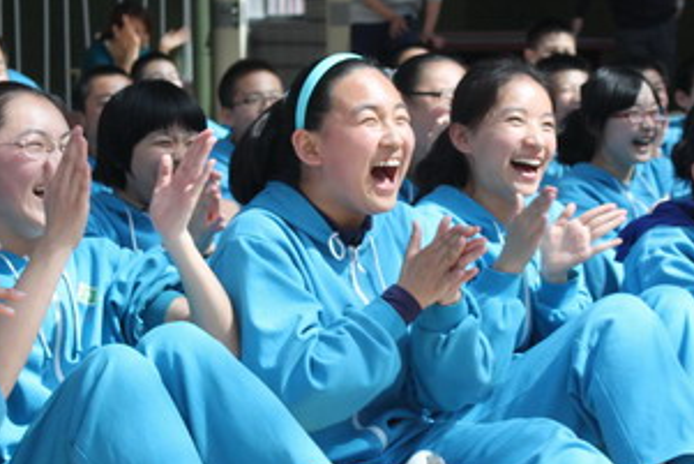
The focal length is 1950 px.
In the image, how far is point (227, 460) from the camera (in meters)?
2.80

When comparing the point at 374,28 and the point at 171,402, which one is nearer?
the point at 171,402

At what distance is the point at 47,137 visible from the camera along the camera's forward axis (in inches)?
127

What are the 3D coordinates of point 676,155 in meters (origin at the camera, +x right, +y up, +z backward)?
(0.68, 0.16, -4.00)

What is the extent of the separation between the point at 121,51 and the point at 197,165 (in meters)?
5.91

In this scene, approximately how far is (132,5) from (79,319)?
621 cm

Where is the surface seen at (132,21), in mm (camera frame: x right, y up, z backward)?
(-963, 942, -8764)

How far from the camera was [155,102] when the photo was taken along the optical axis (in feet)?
13.5

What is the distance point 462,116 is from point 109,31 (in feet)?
18.3

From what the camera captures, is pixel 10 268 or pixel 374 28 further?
pixel 374 28

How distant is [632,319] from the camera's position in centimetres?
329

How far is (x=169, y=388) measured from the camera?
2.82 meters

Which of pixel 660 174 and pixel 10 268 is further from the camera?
pixel 660 174

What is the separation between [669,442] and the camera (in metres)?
3.24

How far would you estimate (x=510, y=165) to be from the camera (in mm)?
3755

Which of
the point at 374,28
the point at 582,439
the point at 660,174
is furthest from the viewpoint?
the point at 374,28

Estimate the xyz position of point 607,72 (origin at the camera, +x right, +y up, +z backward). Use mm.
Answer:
(641, 391, -4770)

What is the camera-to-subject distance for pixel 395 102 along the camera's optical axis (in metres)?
3.27

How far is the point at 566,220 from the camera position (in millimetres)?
3525

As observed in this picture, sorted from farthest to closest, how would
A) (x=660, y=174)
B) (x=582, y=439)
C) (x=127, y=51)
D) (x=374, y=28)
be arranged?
(x=374, y=28) > (x=127, y=51) > (x=660, y=174) > (x=582, y=439)

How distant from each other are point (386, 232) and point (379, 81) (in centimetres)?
28

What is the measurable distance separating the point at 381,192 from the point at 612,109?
1.60 m

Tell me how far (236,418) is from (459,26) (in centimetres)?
1040
